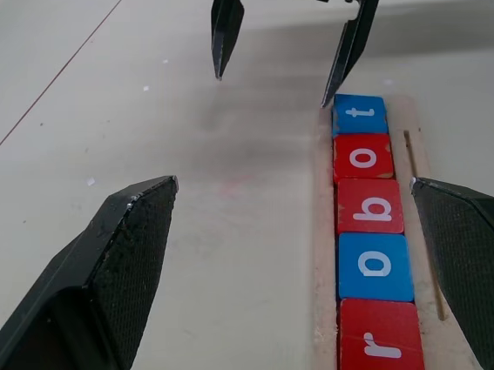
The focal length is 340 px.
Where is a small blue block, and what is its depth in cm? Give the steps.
Position in the image: (374, 265)
Opposite edges: (339, 267), (409, 267)
Apparent size = 409 - 339 = 70 px
Actual size ≈ 3.0 cm
Depth = focal length × actual size / apparent size = 340 × 3.0 / 70 = 14.6 cm
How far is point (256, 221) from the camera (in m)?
0.187
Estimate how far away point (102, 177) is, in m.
0.222
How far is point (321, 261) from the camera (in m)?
0.160
